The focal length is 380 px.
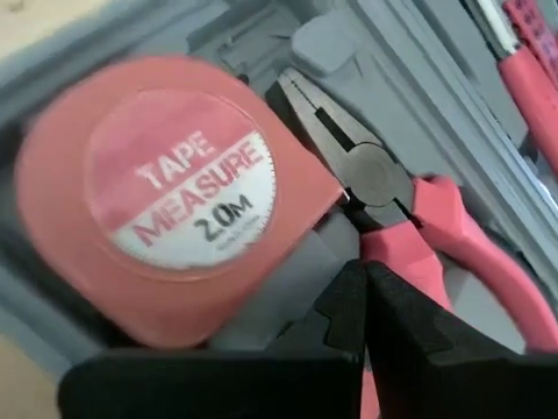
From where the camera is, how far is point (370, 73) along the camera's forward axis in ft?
0.41

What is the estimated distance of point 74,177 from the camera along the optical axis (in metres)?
0.08

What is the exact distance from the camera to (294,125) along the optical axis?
11.3 cm

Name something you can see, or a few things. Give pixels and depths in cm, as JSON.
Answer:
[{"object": "pliers", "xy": [407, 221], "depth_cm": 11.4}, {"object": "tape measure", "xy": [163, 198], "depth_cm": 8.4}]

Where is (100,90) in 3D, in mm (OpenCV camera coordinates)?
(-39, -26, 88)

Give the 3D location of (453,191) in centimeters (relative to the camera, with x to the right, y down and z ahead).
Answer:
(6.0, -0.6, 12.3)

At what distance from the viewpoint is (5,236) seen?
0.09 metres

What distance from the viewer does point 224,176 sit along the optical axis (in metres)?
0.09

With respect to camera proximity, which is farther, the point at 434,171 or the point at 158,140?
the point at 434,171

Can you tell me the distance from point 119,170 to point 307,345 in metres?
0.05

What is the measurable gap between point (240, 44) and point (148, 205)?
0.221ft

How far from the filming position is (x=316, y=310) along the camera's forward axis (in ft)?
0.23

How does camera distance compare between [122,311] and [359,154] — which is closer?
[122,311]

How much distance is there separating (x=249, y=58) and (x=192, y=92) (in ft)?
0.12

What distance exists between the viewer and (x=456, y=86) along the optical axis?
0.14 m

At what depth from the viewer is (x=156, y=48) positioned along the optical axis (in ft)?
0.37

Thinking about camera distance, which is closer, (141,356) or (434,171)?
(141,356)

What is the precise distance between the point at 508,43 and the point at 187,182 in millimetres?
148
